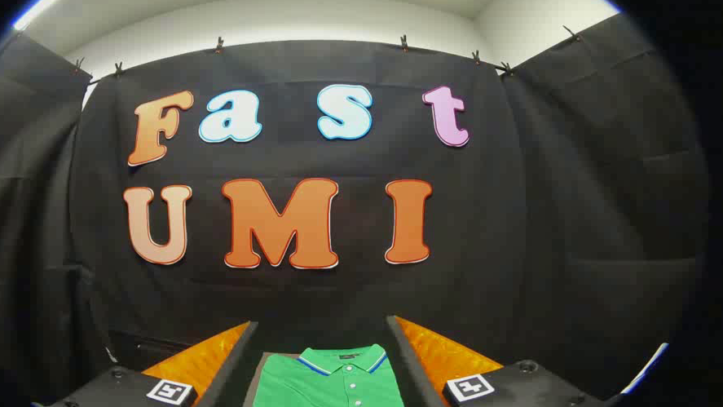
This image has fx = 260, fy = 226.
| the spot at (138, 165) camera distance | 0.732 m. |
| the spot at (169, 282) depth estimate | 0.721 m. |
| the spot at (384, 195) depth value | 0.870 m. |
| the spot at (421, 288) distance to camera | 0.867 m. |
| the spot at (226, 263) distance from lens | 0.760 m. |
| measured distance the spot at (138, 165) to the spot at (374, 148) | 0.916 m. |
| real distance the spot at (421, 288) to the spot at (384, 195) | 0.396 m. |
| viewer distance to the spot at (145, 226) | 0.721 m. |
